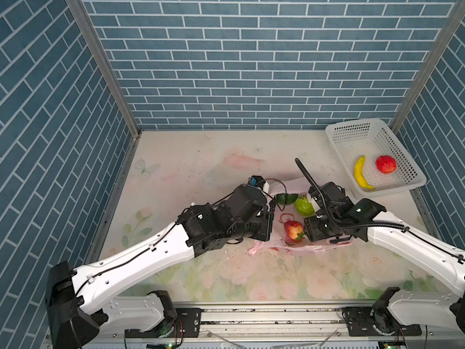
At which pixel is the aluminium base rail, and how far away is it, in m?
(276, 322), 0.765 m
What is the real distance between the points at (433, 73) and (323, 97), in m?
0.409
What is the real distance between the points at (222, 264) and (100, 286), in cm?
49.4
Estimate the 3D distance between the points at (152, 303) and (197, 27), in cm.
82.8
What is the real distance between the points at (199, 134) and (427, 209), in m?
0.992
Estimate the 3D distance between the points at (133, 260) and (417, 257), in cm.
49.8
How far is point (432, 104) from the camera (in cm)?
101.3
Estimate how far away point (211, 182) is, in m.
1.066
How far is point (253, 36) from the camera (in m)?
0.941
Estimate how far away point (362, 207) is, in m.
0.596
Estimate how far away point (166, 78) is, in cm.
106.7
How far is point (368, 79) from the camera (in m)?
1.073
